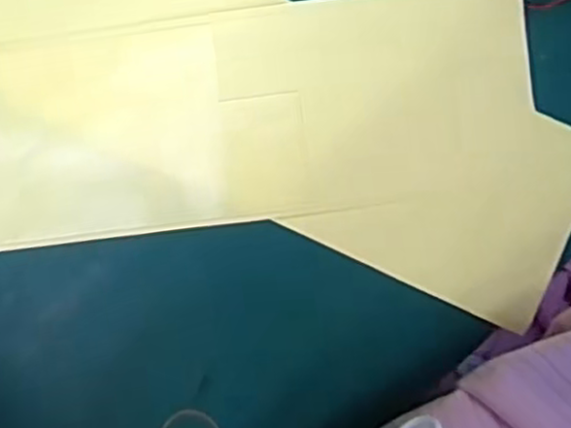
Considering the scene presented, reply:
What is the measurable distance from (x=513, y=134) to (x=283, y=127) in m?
0.118

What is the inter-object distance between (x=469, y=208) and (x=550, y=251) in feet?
0.146

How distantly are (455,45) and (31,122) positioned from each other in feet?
0.747

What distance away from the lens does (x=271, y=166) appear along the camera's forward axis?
35.7 centimetres

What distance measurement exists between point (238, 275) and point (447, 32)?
0.549 feet

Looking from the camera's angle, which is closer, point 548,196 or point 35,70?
point 35,70

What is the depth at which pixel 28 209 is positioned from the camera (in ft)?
1.129

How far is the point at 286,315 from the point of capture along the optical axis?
0.358 m

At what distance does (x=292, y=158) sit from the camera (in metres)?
0.358

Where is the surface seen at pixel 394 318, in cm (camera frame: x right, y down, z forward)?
(5.2, 5.1, 36.7)

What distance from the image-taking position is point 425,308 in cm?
37.2

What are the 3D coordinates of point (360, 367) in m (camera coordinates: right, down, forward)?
(0.034, 0.073, 0.357)

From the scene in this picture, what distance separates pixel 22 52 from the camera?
333mm

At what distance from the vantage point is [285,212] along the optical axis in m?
0.359

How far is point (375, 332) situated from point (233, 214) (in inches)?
3.57

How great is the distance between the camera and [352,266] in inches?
14.31

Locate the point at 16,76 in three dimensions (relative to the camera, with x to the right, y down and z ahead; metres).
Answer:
(-0.142, -0.072, 0.334)

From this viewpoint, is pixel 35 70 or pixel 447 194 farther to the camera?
pixel 447 194

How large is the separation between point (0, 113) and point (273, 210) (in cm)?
15.3

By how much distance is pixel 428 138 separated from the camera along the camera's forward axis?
0.371m

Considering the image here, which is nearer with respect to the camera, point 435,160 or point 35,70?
point 35,70
